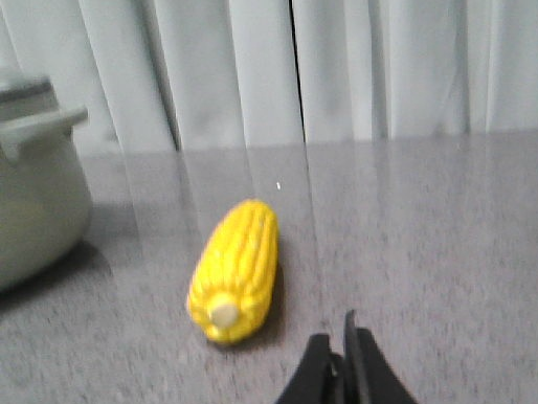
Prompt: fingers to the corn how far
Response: 181 mm

